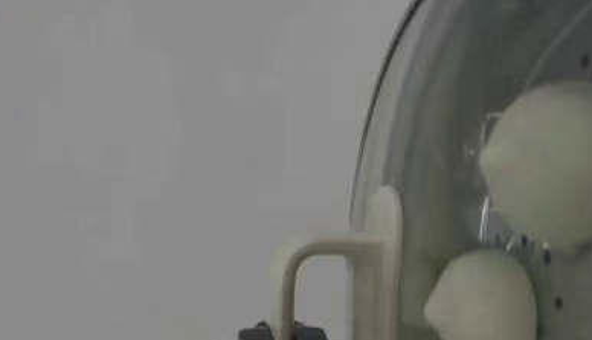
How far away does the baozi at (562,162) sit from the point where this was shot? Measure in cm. 22.6
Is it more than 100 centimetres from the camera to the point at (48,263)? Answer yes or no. no
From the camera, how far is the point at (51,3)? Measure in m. 0.487
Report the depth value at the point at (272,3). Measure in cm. 50.9
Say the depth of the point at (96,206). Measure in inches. 19.4
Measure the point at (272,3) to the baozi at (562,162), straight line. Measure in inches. 13.9
